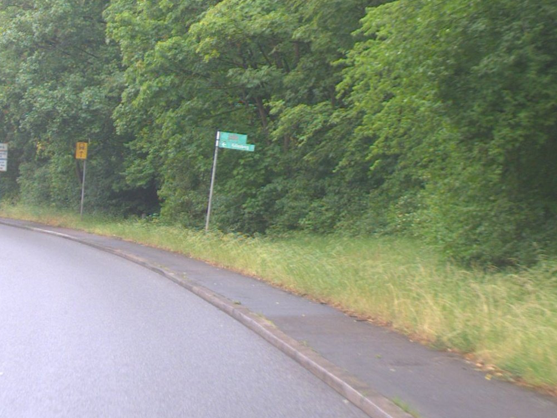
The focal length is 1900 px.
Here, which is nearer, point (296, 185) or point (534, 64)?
point (534, 64)

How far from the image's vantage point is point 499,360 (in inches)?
634

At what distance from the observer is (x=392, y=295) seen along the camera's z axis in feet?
72.4

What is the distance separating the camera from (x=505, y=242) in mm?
26900

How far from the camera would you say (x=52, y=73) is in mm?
72002

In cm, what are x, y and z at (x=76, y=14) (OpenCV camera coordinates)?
(-754, -723, 7097)

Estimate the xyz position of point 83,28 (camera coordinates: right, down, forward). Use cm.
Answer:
(-729, -671, 7101)

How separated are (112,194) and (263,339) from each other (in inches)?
2163

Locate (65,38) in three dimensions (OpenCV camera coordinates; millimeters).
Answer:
(-8350, -6628, 74240)

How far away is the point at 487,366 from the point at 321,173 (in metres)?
30.9

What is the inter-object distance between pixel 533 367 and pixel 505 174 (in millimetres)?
13562

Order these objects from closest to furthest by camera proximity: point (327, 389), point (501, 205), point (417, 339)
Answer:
point (327, 389), point (417, 339), point (501, 205)

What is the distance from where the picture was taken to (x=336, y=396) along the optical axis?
47.6 feet

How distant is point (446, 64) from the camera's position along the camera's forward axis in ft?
77.9

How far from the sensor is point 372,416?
1306 cm

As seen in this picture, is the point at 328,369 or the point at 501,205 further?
the point at 501,205

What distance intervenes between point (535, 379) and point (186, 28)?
35690 millimetres

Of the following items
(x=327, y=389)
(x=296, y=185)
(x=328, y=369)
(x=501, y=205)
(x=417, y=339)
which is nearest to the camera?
(x=327, y=389)

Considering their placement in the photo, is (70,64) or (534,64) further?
(70,64)

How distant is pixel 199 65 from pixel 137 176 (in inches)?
789

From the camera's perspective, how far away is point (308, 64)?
48274 millimetres

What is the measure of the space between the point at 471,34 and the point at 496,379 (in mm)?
9668

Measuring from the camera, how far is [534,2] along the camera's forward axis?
24.8m
